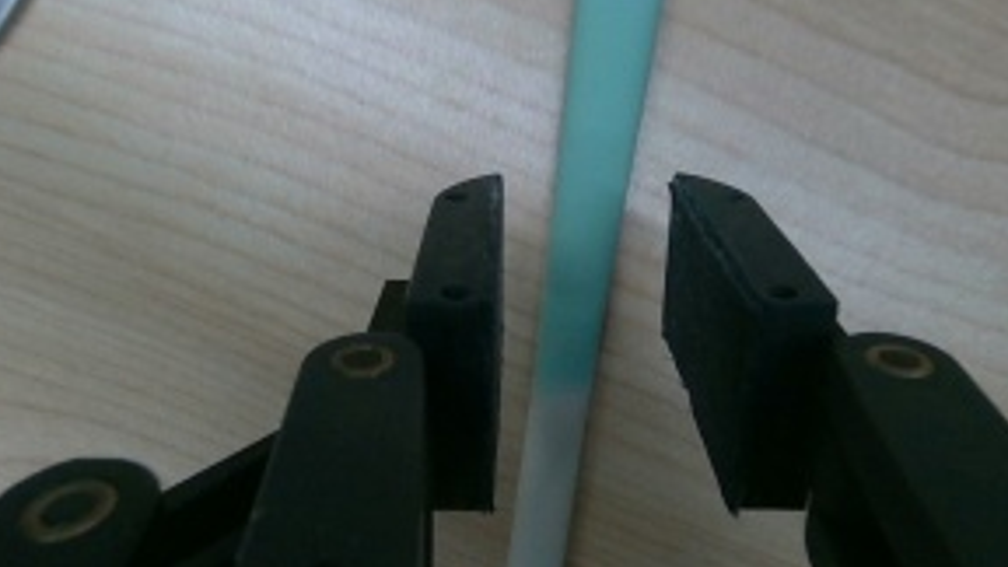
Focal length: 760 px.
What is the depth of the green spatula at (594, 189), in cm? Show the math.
Physical size: about 1.2 cm
Edges: (553, 183), (626, 194)
Size in pixels = sqrt((626 - 553)^2 + (194 - 183)^2) = 74 px
Depth = focal length * physical size / size in pixels = 760 * 1.2 / 74 = 12.3 cm
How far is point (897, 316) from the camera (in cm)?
12.8
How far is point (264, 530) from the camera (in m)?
0.050
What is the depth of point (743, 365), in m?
0.075
